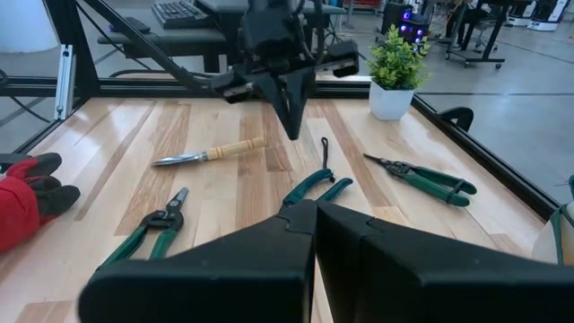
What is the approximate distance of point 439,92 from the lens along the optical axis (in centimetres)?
310.4

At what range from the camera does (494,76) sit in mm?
3650

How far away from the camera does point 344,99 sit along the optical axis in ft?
2.28

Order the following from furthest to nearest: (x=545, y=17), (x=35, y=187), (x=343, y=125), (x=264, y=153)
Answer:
(x=545, y=17) > (x=343, y=125) > (x=264, y=153) > (x=35, y=187)

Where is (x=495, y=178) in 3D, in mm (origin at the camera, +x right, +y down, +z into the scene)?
(327, 25, 455)

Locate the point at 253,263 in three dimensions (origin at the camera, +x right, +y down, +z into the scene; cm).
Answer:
(-0.5, 1.5, 4.3)

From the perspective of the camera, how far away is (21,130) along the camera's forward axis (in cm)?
49.9

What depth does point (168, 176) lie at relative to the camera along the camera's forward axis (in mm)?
414

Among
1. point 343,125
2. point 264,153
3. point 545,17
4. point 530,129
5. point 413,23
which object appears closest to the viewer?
point 264,153

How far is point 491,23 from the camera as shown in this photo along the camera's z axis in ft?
12.36

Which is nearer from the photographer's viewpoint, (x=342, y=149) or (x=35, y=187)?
(x=35, y=187)

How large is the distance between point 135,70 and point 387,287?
81.6 cm

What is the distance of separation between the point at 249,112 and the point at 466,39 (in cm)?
438.4

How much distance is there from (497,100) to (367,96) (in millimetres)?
3112

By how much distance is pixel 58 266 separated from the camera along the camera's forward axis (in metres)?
0.29

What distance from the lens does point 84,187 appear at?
0.38m

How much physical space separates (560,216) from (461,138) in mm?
324

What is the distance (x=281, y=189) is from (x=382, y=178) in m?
0.16

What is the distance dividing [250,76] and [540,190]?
0.43 m

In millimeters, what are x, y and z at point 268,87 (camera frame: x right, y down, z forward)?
(-22, -89, 347)

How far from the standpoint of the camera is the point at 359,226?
0.229 feet

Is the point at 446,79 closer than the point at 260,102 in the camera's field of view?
No

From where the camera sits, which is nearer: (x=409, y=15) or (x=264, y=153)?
(x=264, y=153)
